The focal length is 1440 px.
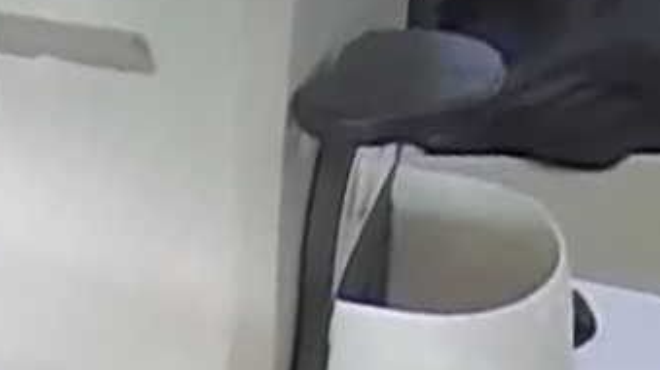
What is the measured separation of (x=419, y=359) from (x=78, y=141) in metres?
0.12

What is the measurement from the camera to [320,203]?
0.35 m

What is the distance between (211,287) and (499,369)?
0.329 feet

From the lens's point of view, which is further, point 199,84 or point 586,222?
point 586,222

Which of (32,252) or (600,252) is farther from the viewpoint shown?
(600,252)

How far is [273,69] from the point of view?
1.057 ft

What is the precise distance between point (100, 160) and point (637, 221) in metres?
0.59

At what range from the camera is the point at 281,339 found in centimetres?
36.6

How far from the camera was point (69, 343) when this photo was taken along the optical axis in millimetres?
372

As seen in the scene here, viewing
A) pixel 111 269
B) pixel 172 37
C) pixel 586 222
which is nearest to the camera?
pixel 172 37

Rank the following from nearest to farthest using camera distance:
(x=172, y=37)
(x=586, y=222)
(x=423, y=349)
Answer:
(x=172, y=37) < (x=423, y=349) < (x=586, y=222)

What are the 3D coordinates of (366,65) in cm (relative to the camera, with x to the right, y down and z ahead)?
(0.9, -3.0, 36.5)

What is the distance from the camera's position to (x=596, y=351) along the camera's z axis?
573mm

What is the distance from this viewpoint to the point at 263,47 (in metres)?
0.32

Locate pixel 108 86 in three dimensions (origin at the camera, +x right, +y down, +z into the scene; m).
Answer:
(-0.052, -0.023, 0.336)

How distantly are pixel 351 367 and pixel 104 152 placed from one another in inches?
3.94

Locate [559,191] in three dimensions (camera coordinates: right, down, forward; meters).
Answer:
(0.128, 0.004, 0.831)

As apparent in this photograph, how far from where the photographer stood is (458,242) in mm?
489

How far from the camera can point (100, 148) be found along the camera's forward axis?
345 mm

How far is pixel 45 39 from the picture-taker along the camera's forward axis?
0.34 m

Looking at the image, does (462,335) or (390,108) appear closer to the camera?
(390,108)

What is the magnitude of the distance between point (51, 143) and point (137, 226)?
0.03 meters

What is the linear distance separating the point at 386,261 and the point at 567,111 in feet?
1.50
